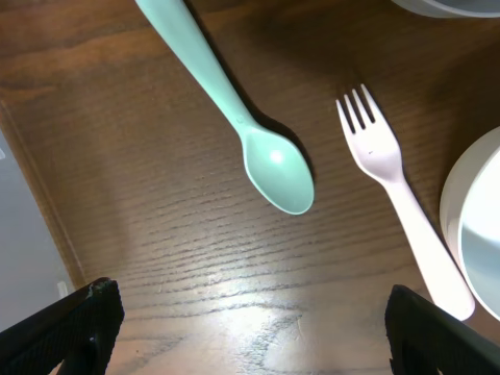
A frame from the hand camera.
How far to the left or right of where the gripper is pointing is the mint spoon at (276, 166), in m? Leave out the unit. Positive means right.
0.015
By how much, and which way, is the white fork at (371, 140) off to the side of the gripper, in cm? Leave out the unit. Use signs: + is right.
7.0
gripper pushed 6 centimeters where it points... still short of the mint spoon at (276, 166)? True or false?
True.
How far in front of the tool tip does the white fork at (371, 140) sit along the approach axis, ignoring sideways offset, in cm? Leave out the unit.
11.6
